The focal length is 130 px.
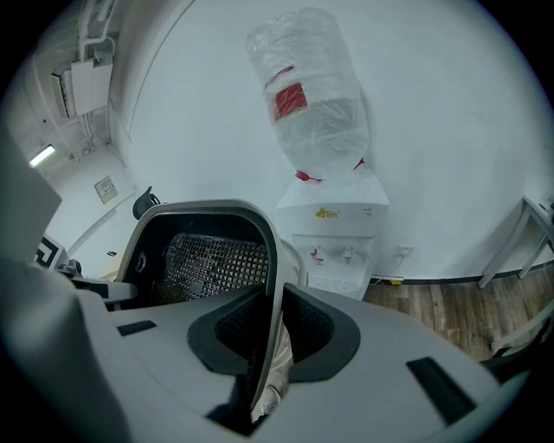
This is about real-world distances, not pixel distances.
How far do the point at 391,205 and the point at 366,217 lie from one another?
345 mm

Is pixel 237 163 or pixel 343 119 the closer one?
pixel 343 119

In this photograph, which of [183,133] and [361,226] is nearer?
[361,226]

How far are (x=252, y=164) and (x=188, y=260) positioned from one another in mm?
583

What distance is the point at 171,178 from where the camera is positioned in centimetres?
106.3

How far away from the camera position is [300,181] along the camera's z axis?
428mm

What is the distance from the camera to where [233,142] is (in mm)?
602

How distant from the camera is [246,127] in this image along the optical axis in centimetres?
53.0

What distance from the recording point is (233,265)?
6.27 inches

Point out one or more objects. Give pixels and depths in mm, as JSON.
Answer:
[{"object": "container", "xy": [198, 260], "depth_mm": 173}]

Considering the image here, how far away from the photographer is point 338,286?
0.482 m

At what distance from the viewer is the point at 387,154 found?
369mm

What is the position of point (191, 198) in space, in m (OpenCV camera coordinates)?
(-0.799, -0.205, 1.089)

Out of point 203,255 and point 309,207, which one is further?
point 309,207

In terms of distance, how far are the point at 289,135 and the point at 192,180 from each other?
969 millimetres

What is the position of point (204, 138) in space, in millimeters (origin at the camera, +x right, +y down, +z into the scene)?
(-436, -497, 651)

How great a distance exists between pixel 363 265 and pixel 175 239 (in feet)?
1.735

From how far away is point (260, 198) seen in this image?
751 millimetres
